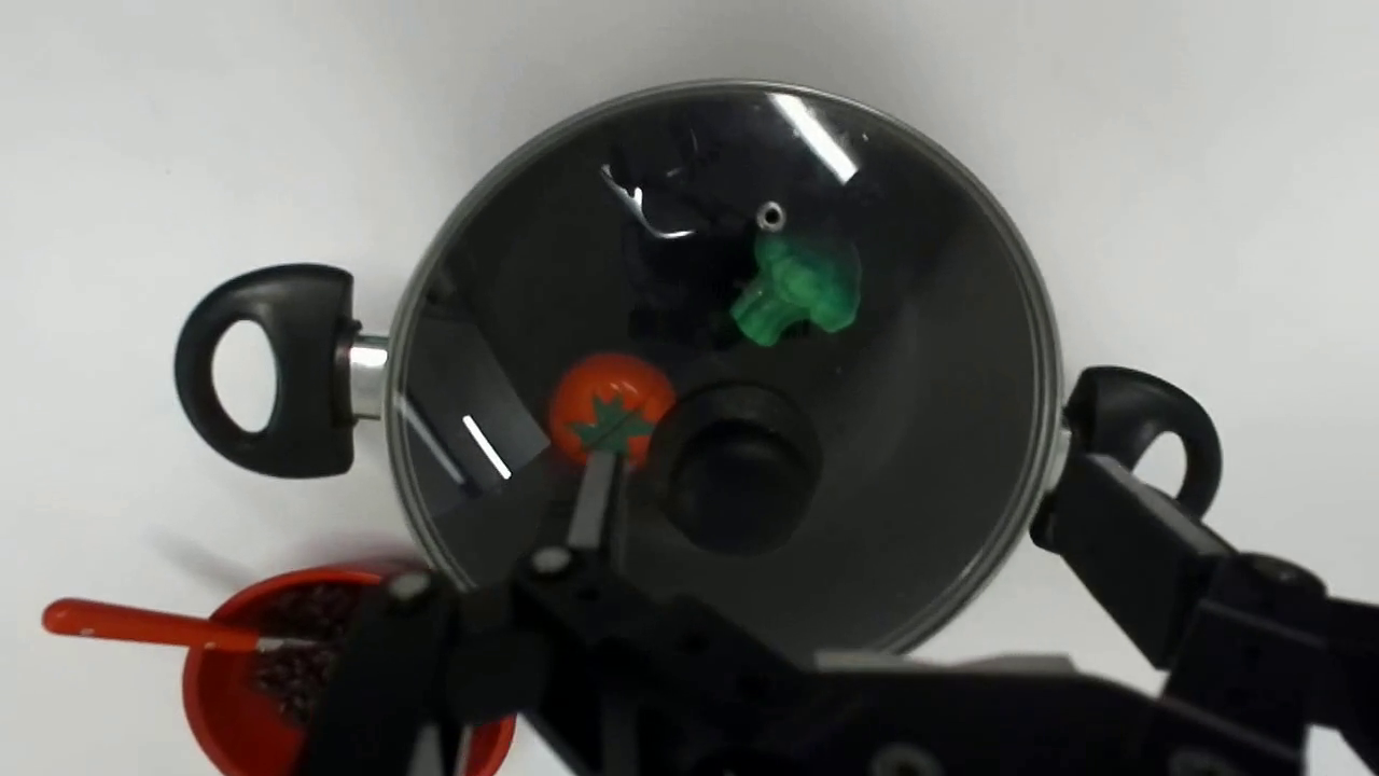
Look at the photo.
Prompt: Is the green broccoli located at 803,285 more than 0.092 metres wide, edge to edge?
Response: no

Prompt: What's the distance to the green broccoli located at 803,285 from the camera position?
Response: Close to 0.338 metres.

